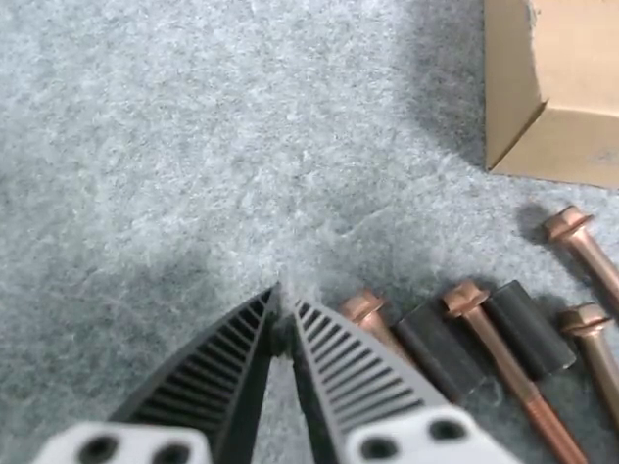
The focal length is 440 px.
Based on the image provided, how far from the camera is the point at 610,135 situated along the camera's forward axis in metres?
0.155

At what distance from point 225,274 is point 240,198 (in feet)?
0.110

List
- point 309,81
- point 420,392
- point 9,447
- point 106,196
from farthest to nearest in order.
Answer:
point 309,81 → point 106,196 → point 9,447 → point 420,392

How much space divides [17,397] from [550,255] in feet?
0.690

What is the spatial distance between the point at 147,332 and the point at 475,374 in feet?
0.391

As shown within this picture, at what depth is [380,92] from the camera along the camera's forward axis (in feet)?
0.678

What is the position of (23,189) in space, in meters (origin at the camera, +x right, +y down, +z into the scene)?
(-0.121, -0.018, 0.189)

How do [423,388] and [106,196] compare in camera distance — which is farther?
[106,196]

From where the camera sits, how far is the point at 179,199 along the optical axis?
0.612 ft

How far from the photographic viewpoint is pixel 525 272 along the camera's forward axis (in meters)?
0.177

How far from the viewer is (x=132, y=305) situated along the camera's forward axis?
0.171 metres

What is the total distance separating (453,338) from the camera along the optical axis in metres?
0.155

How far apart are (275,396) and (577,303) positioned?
0.397 feet

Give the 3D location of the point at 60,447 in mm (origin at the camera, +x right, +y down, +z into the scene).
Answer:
(-39, 33, 68)

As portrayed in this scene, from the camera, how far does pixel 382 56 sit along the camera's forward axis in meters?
0.214

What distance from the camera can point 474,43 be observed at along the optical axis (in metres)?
0.217

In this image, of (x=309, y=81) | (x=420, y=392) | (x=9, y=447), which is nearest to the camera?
(x=420, y=392)

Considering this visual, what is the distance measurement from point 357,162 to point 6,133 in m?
0.158

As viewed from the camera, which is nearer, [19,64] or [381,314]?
[381,314]

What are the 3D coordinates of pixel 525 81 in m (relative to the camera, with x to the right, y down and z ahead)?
(0.077, -0.054, 0.159)

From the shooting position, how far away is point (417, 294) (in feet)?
0.569

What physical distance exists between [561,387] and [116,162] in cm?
19.9

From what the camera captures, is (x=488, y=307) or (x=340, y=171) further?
(x=340, y=171)
